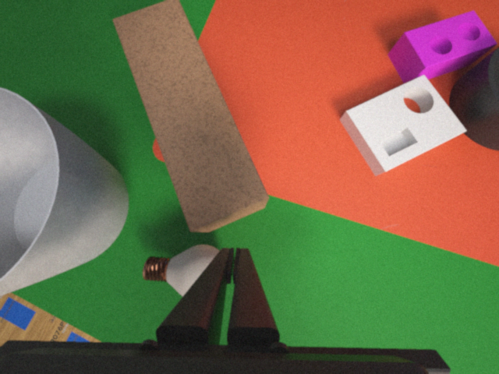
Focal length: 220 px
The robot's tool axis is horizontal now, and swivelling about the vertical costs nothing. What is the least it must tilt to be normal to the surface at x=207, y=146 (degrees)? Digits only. 90
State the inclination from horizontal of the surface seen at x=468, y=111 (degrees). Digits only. 87
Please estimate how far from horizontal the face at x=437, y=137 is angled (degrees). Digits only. 0
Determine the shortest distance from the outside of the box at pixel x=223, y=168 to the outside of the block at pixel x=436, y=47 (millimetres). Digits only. 170
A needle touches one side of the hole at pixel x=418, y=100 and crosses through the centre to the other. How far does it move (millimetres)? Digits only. 26
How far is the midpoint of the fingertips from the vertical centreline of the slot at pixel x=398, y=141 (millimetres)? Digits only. 155
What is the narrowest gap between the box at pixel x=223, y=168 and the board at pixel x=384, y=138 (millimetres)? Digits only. 97
